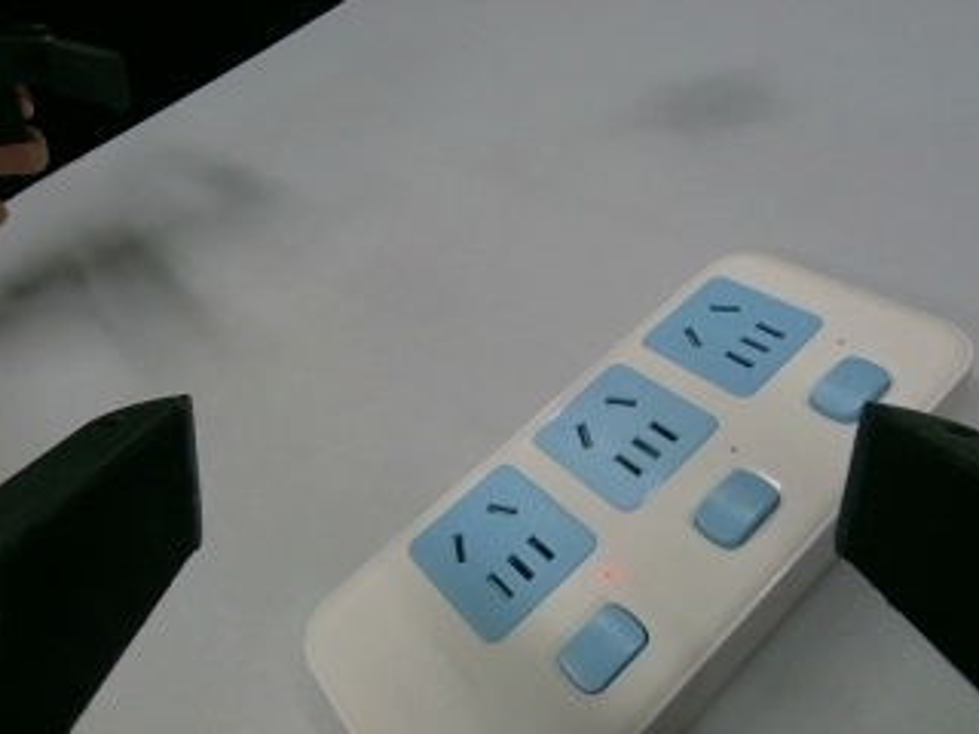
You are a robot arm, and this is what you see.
**Question:** For someone standing in front of the camera and facing it, is the blue buttons at (732, 506) to their right or left?
**Answer:** left

**Question:** In a list sorted by decreasing x-coordinate, would an object exactly at the image centre come after or before the blue buttons at (732, 506)?
**Answer:** after

